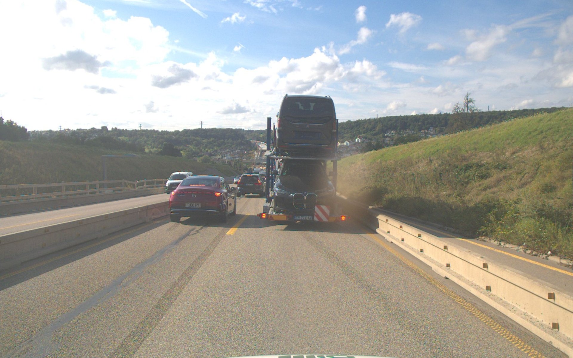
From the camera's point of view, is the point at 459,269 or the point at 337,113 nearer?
the point at 459,269

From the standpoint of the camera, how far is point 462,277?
22.7 feet

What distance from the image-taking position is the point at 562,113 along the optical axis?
108ft

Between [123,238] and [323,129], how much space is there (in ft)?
20.5

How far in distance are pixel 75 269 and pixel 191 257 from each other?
2102 mm

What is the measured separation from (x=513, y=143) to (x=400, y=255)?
27.2 m

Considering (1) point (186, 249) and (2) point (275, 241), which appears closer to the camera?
(1) point (186, 249)

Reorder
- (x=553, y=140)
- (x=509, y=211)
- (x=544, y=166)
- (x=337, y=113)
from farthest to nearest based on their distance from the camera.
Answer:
(x=553, y=140), (x=544, y=166), (x=337, y=113), (x=509, y=211)

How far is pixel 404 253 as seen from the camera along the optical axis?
32.1ft

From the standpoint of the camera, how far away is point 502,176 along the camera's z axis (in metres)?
22.8

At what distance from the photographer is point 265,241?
11.4m

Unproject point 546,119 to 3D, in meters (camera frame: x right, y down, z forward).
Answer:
(18.03, -3.81, 34.07)

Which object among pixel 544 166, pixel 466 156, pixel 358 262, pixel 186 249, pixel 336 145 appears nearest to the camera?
pixel 358 262

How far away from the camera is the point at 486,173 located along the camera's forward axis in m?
26.1

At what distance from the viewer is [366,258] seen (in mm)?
9133

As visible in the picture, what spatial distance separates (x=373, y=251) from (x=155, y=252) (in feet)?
14.5

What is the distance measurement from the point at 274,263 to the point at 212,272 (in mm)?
1375

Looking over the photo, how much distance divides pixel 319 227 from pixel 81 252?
670 cm

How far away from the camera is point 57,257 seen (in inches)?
349

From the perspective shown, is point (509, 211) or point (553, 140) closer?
point (509, 211)

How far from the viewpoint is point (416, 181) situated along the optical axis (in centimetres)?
2967

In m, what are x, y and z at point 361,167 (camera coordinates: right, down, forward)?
(11.32, -1.28, 77.69)

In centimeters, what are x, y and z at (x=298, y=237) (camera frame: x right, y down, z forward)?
(18, 149, 1217)
